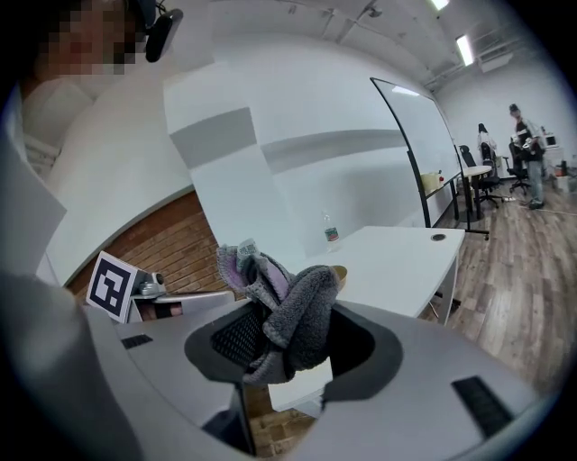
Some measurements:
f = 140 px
- distance camera to the grey cloth at pixel (294, 311): 8.0 centimetres
- dist pixel (193, 223) to pixel (216, 149): 48.7 centimetres
- deeper object, pixel (270, 270) vs pixel (216, 149): pixel (216, 149)
